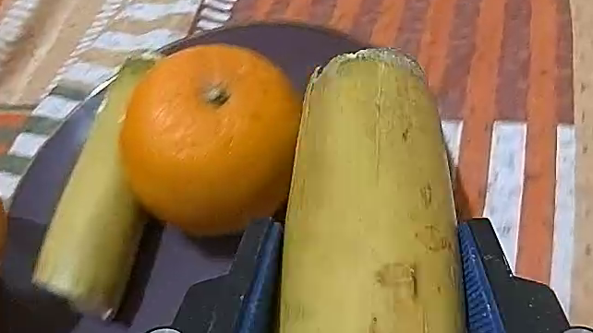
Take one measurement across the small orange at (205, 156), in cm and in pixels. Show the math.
Physical size ~ 6.4 cm
Edges: (194, 234), (221, 45)
Apparent size = sqrt((221 - 194)**2 + (234 - 45)**2) = 191 px
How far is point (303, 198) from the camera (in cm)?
11.3
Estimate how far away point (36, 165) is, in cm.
23.3
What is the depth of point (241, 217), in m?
0.178
